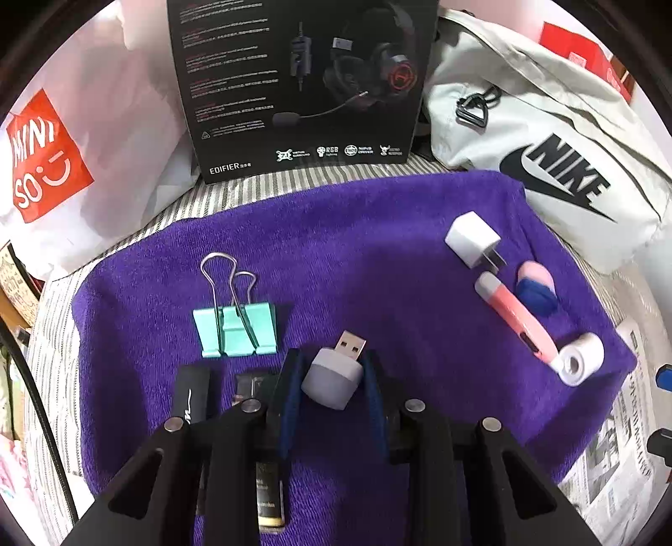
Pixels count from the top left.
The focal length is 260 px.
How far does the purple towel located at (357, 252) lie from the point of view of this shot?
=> Roughly 16 cm.
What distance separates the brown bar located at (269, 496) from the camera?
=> The camera is 8 cm from the brown bar located at (269, 496).
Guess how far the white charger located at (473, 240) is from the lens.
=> It's 15 cm away.
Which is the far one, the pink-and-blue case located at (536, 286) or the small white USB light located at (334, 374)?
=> The pink-and-blue case sits farther back.
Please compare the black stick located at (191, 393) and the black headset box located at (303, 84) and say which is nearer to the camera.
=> the black stick
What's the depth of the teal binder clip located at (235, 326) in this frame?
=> That's 12 cm.
